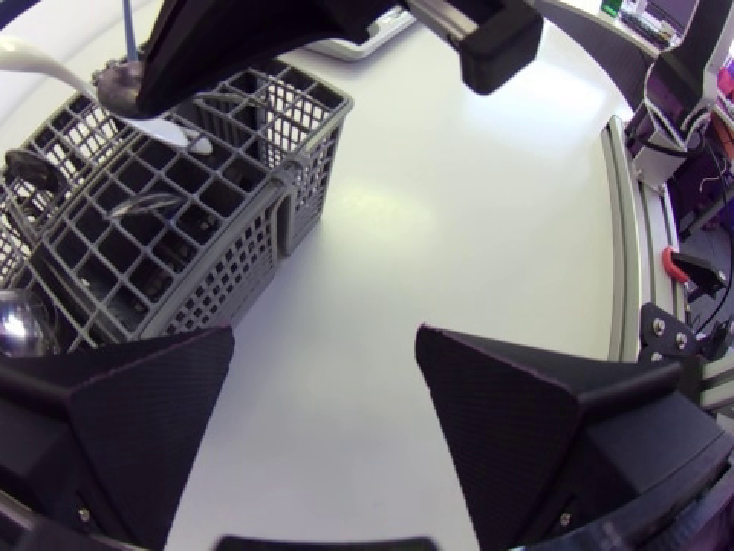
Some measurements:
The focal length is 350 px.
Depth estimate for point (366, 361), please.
8.9 inches

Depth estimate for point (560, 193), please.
12.2 inches

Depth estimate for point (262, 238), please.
6.9 inches

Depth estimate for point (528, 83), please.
15.4 inches

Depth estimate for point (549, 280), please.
10.5 inches

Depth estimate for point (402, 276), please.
10.0 inches

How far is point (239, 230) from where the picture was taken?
5.7 inches

